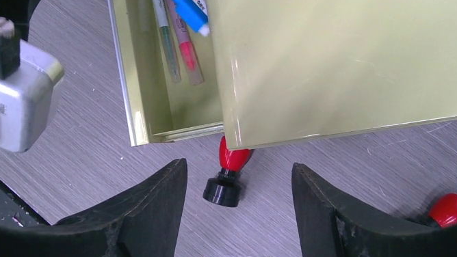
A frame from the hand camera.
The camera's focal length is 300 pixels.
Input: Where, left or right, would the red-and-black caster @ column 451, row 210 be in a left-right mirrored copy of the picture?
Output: Left.
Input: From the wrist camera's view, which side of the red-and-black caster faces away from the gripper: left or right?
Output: Right.
